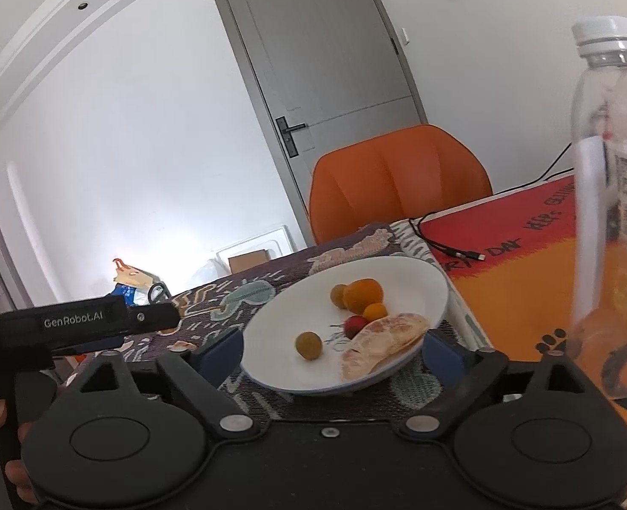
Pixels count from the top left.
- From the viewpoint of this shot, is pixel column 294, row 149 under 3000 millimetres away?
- Yes.
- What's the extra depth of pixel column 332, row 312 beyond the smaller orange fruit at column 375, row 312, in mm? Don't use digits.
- Sixty-five millimetres.
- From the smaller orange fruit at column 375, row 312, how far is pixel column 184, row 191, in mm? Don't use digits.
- One thousand seven hundred sixty-eight millimetres.
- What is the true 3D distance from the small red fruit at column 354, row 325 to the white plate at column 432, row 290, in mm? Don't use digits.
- Seventy-eight millimetres.
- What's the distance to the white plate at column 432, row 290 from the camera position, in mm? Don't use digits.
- Two hundred seventy-five millimetres.
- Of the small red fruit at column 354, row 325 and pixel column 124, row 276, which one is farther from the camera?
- Pixel column 124, row 276.
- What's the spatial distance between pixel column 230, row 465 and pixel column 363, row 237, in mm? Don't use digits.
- Five hundred thirty millimetres.
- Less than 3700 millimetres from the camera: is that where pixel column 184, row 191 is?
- Yes.
